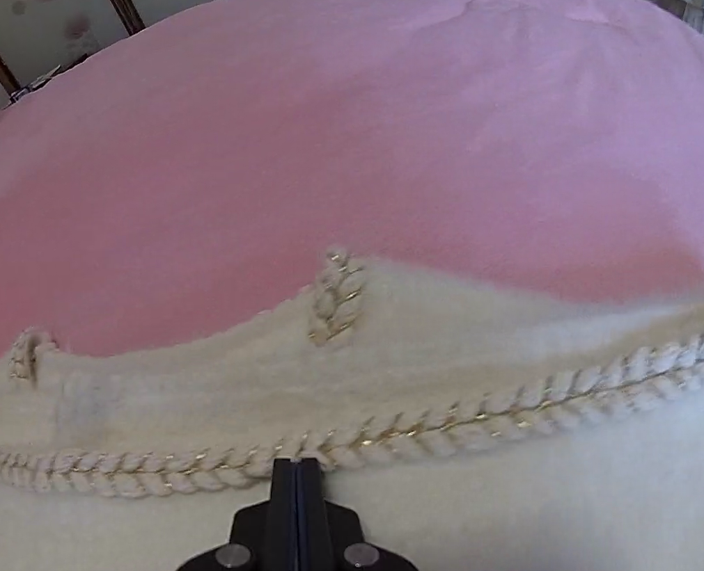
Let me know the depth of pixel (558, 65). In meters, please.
0.293 m
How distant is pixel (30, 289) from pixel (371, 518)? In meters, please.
0.283 m
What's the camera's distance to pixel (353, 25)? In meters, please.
0.443 m
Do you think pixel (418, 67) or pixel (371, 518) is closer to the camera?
pixel (371, 518)
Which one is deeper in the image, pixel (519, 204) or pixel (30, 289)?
pixel (30, 289)
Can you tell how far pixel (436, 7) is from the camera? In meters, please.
0.452 m
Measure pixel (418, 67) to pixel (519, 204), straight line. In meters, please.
0.193 m
